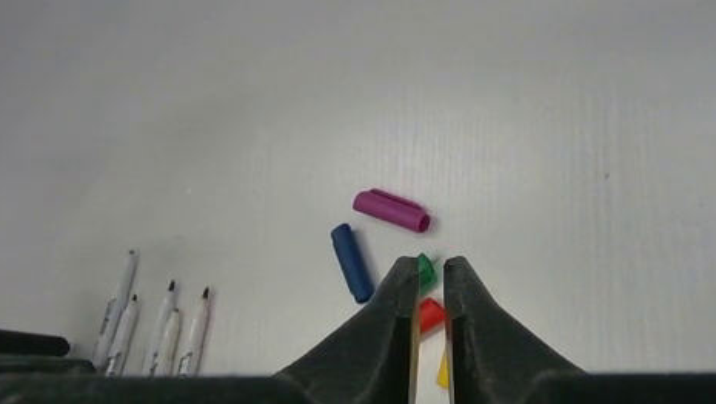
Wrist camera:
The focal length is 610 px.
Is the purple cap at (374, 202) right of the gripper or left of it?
left

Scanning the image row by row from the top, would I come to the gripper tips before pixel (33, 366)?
yes

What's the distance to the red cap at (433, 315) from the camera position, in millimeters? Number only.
282

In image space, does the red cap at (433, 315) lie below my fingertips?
yes

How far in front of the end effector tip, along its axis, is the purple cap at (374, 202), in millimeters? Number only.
113

